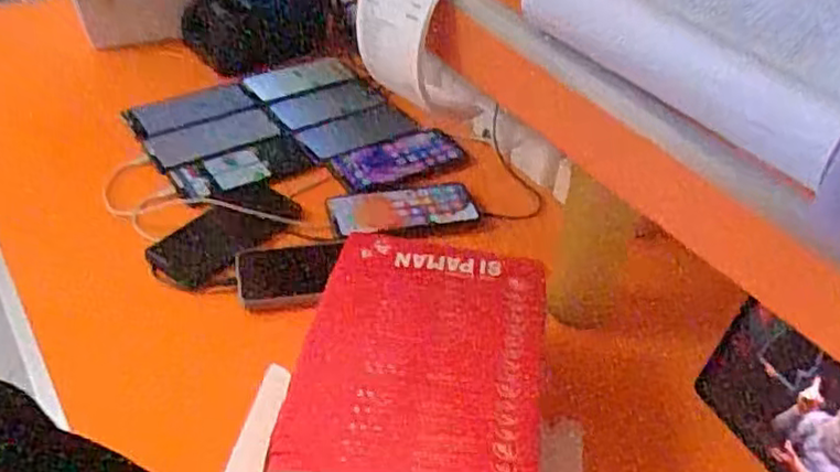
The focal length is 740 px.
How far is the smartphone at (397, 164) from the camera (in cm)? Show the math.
Edges: (338, 178), (457, 143)
True size parallel to the image plane ≈ 15.9 cm
Apparent size = sqrt((457 - 338)^2 + (178 - 143)^2) = 124 px
Distance = focal length * true size / apparent size = 740 * 15.9 / 124 = 94.9 cm
